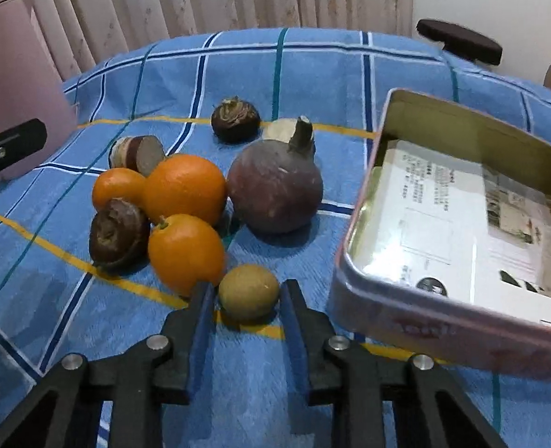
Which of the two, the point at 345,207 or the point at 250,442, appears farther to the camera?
the point at 345,207

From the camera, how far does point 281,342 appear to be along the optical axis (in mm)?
119

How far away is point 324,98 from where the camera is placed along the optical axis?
21.7 cm

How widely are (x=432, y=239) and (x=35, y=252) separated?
26.9 centimetres

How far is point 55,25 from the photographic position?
475 mm

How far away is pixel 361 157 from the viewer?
0.652ft

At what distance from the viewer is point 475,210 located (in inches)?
6.12

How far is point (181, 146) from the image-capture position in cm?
22.2

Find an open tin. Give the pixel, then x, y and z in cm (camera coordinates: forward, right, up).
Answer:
[403, 307], at (9.0, 4.5, -2.9)

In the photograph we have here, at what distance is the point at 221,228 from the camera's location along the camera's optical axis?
0.164 m

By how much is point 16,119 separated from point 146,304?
27.3cm

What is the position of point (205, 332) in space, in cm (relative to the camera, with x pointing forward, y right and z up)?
(9.1, -2.3, -3.8)

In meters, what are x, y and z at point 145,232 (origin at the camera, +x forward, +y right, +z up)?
(0.144, -0.071, -0.005)

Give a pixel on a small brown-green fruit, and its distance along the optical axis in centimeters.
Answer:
(248, 291), 11.2 centimeters

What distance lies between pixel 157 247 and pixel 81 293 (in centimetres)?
7.1

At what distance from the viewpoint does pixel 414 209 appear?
161 mm

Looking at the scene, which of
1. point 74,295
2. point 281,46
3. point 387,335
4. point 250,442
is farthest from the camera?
point 281,46

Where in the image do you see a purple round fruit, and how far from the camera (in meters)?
(275, 194), 0.130 meters

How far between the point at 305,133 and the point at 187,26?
1.019 m

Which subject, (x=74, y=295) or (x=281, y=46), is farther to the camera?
(x=281, y=46)
